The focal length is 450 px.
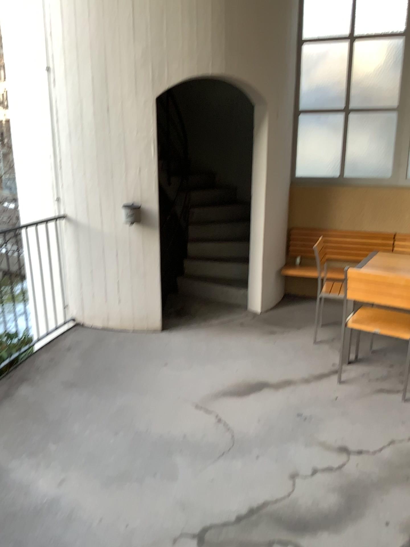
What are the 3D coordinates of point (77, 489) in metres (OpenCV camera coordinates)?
(-0.61, 1.07, 2.18)

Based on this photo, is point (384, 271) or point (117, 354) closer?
point (384, 271)

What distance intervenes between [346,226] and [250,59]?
200 cm

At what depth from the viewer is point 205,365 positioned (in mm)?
3475

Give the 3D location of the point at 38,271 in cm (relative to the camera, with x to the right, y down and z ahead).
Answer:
(-156, 4, 428)

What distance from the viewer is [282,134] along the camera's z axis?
175 inches

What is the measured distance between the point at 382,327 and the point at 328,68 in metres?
3.01

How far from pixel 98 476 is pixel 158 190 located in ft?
7.58

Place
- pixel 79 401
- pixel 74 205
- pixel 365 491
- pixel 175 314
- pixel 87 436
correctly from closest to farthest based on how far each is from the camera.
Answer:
pixel 365 491 < pixel 87 436 < pixel 79 401 < pixel 74 205 < pixel 175 314

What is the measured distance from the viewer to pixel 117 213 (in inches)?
153

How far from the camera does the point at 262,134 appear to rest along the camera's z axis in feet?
13.9

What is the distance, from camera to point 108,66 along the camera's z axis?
3.59 m

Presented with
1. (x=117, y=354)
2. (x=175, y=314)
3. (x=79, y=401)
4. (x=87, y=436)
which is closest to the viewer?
(x=87, y=436)

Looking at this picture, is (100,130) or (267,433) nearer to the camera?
(267,433)

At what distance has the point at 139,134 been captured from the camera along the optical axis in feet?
12.1

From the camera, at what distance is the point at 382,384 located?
10.4 ft

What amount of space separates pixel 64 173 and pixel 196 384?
2.14m

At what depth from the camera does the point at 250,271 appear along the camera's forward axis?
460cm

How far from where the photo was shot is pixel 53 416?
277cm

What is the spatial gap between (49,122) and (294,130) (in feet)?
7.96

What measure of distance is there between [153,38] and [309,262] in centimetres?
275

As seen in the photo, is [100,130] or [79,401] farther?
[100,130]

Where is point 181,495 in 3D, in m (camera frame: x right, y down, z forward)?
(-0.11, 1.08, 2.15)
